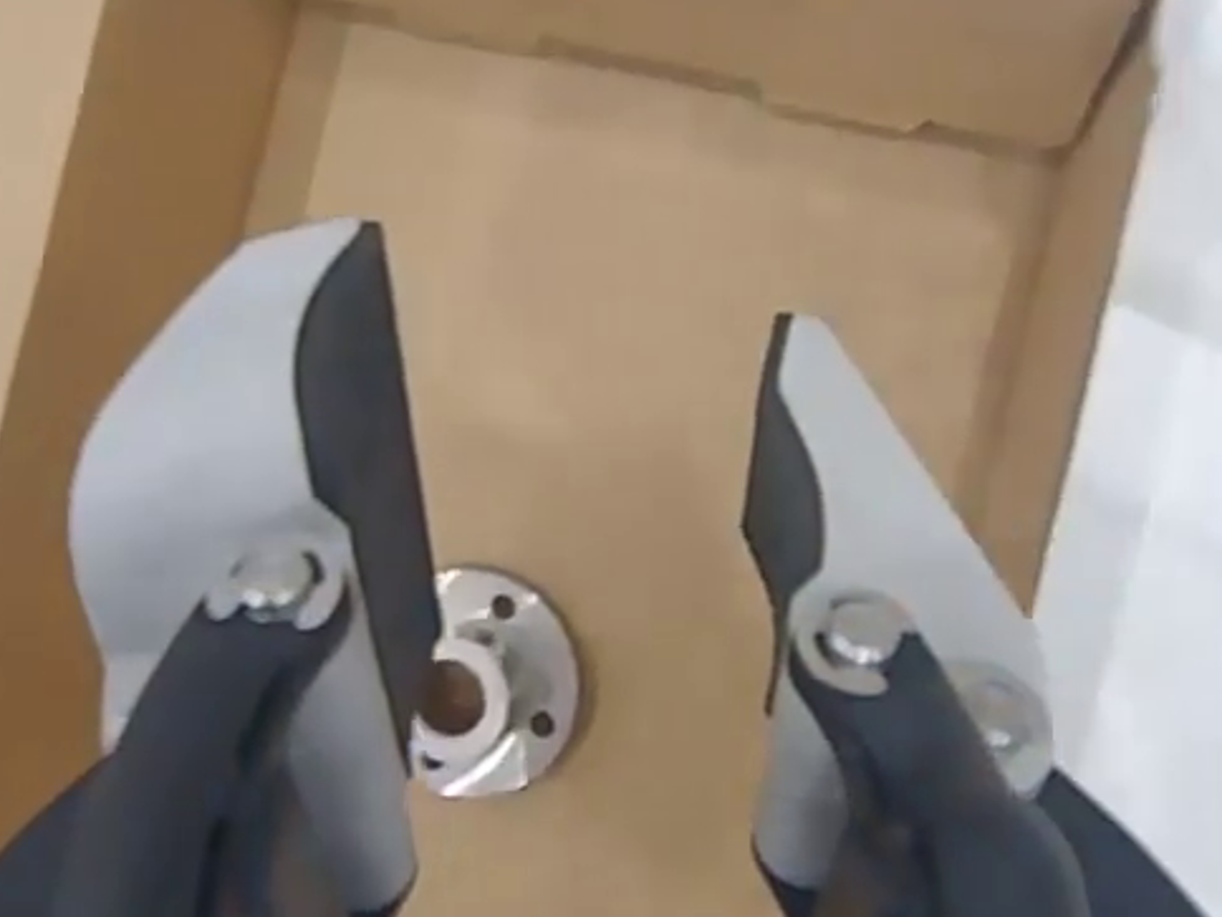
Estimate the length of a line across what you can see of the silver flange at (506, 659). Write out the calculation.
True size ≈ 5.4 cm
Edge pixels: (484, 798), (520, 579)
Size in pixels = √((520 − 484)² + (798 − 579)²) = 222 px
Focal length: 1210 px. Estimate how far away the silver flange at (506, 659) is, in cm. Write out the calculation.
Distance from the camera = focal length × true size ÷ size in pixels = 1210 × 5.4 ÷ 222 = 29.4 cm
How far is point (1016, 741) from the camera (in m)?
0.09
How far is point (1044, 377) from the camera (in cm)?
24.9
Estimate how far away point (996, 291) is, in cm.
27.8
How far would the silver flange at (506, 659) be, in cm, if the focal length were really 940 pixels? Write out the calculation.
Distance from the camera = focal length × true size ÷ size in pixels = 940 × 5.4 ÷ 222 = 22.9 cm
